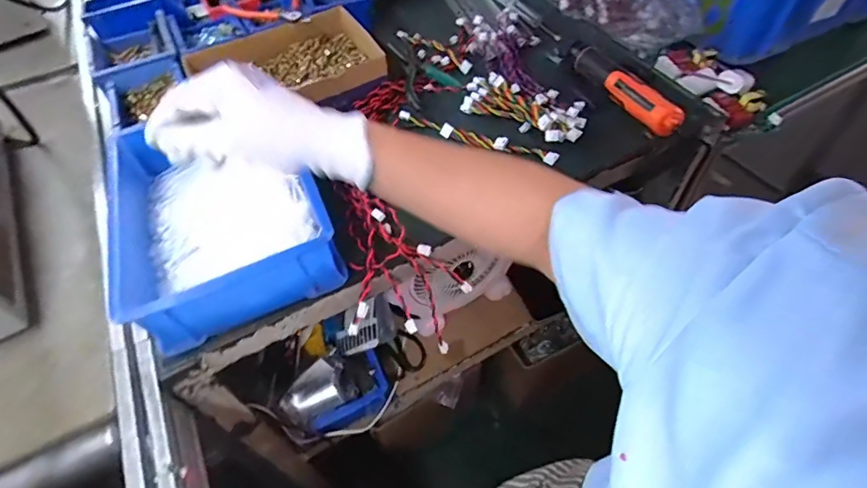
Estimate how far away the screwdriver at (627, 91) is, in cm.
66.8
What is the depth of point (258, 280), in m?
0.494
